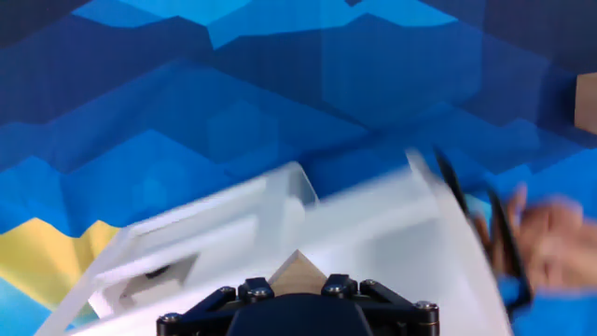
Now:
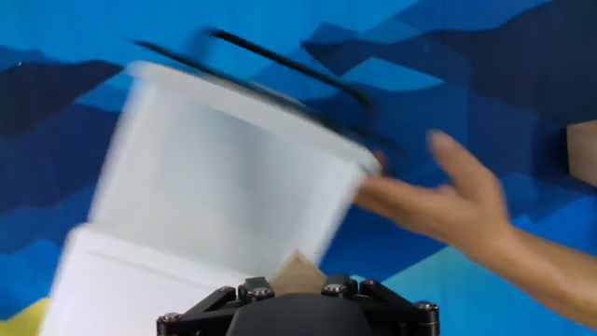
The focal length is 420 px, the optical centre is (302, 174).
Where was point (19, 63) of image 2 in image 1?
out of view
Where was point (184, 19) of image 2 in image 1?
out of view
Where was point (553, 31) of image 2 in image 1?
out of view
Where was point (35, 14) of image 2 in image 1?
out of view
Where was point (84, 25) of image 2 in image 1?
out of view
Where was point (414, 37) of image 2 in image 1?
out of view
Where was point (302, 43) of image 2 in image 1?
out of view
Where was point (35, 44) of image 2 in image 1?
out of view
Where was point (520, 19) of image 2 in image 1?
out of view
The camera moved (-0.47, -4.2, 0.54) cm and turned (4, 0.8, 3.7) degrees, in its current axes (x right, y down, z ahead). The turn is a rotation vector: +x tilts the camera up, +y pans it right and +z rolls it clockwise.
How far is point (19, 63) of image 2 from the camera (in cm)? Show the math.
In image 1: out of view, so can't triangulate
Estimated depth ≈ 43.2 cm
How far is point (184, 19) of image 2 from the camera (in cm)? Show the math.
In image 1: out of view, so can't triangulate
Estimated depth ≈ 42.5 cm
